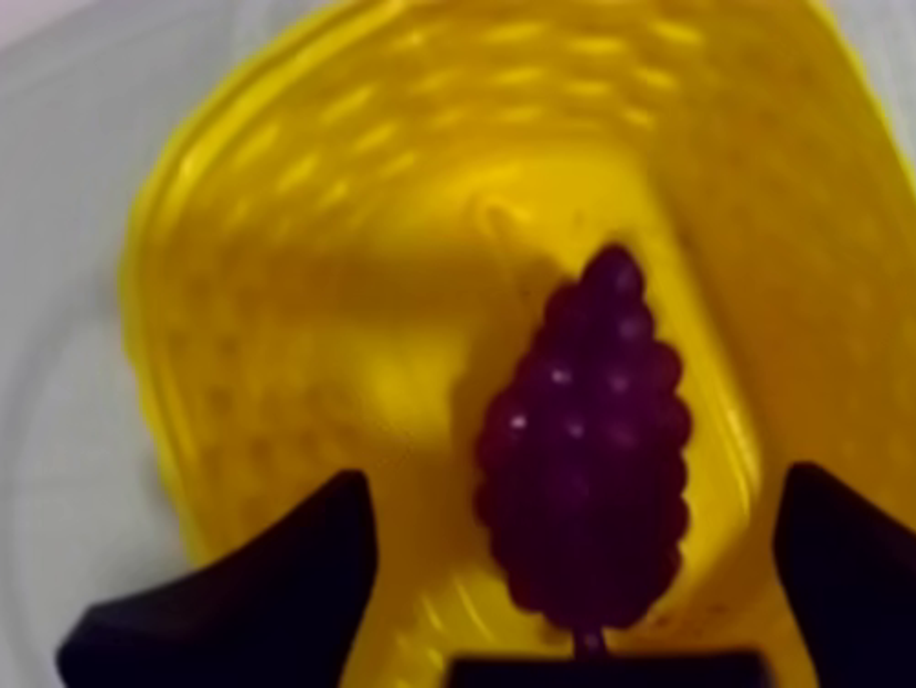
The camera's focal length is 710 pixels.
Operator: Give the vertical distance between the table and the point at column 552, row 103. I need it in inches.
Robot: 1.3 inches.
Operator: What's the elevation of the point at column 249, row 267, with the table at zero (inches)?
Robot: 2.5 inches.
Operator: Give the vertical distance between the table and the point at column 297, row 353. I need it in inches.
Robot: 1.6 inches.
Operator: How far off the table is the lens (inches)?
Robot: 10.2 inches.
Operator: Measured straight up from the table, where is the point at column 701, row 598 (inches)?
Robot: 0.0 inches.
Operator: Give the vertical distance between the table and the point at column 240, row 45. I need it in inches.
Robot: 0.0 inches.
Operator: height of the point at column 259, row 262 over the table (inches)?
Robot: 2.3 inches.
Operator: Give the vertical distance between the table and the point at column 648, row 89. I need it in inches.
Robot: 1.7 inches.
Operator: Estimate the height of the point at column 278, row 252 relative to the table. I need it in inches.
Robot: 2.0 inches.
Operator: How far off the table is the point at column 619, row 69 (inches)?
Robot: 2.0 inches.
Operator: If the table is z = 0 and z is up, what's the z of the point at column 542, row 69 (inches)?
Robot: 2.1 inches.
